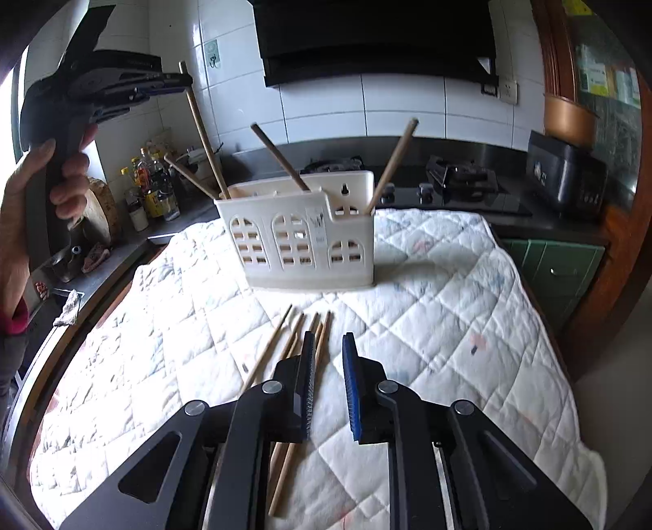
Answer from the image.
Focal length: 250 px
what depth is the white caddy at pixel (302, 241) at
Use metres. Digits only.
0.293
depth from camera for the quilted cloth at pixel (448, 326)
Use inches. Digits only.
10.4
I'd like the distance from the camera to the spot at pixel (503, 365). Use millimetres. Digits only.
209
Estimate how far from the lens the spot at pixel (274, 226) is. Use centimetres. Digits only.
28.3
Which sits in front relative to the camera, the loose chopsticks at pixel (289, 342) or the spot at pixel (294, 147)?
loose chopsticks at pixel (289, 342)
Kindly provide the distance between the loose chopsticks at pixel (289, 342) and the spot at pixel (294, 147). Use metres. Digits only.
0.898
